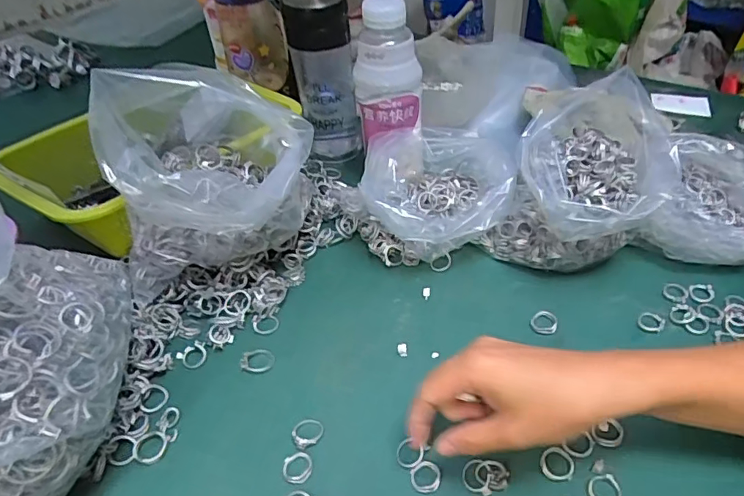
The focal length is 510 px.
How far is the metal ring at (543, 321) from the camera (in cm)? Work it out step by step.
Edges: (529, 323), (558, 323)
True size: about 2.5 cm
Size in pixels = 558 - 529 = 29 px
Depth = focal length * true size / size in pixels = 510 * 2.5 / 29 = 44.0 cm
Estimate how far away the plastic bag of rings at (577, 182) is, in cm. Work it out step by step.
Edges: (628, 69), (492, 256)
True size: about 22.5 cm
Size in pixels = sqrt((628 - 492)^2 + (256 - 69)^2) = 231 px
Depth = focal length * true size / size in pixels = 510 * 22.5 / 231 = 49.7 cm
